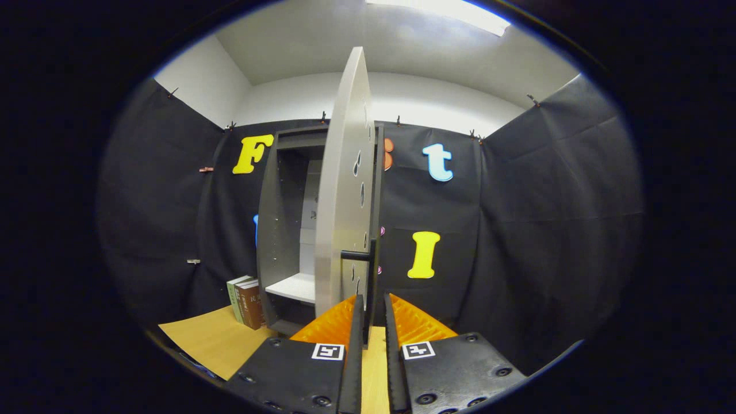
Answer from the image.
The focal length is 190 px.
the white shelf seen at (294, 286) depth (from camera) (mm)	601
the tall dark cabinet seen at (269, 230) depth (from camera) (mm)	589
the spot at (383, 135) depth (from camera) (mm)	544
the spot at (282, 118) depth (from camera) (mm)	1112
the spot at (383, 284) depth (from camera) (mm)	974
